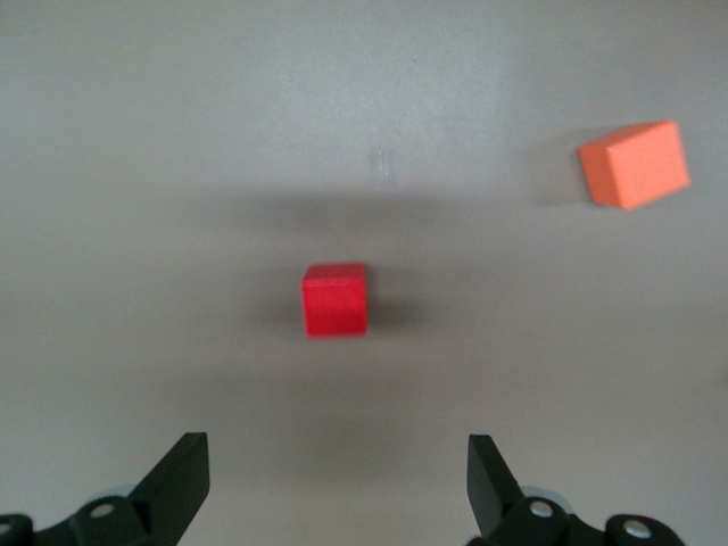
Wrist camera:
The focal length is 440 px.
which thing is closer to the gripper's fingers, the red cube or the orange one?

the red cube is closer to the gripper's fingers.

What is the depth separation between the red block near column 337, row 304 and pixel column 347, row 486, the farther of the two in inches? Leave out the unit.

4.2

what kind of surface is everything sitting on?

a plain, smooth grey surface

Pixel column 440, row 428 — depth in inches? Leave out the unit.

17.0

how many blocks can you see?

two blocks

